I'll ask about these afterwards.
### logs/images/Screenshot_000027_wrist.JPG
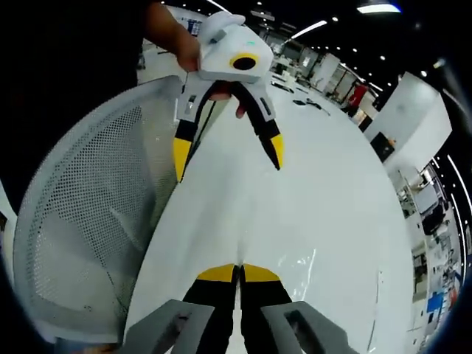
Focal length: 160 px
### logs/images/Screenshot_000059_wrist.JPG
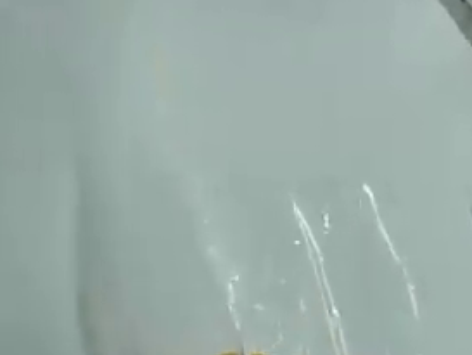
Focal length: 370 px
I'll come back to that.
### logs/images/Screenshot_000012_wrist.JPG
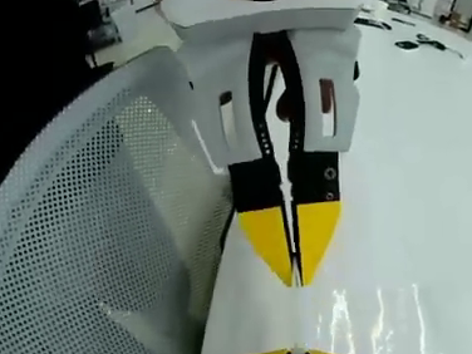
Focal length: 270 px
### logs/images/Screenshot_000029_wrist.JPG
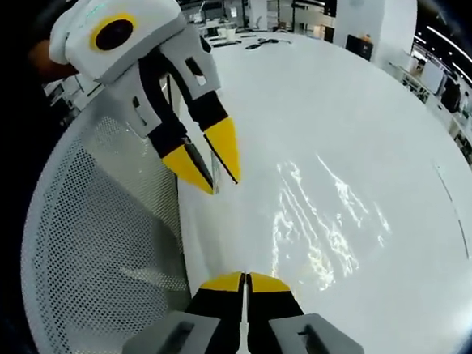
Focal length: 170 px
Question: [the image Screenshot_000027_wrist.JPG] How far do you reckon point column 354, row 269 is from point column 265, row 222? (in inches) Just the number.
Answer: 11

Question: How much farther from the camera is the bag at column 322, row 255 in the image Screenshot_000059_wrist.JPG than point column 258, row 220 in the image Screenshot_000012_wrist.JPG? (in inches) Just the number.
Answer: 4

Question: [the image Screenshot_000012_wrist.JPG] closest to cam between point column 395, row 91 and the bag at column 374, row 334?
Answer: bag at column 374, row 334

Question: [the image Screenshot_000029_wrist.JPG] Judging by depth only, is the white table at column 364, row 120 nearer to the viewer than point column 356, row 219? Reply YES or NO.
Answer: NO

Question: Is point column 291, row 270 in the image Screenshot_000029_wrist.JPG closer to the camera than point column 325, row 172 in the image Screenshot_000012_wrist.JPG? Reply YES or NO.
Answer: NO

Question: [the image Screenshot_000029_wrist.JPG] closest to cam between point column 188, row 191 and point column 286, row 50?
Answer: point column 188, row 191

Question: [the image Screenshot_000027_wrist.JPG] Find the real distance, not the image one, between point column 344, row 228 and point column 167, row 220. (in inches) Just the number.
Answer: 16

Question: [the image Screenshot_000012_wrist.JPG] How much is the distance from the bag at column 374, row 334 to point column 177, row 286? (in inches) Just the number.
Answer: 7

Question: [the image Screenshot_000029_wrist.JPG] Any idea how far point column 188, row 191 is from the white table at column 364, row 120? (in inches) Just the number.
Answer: 16

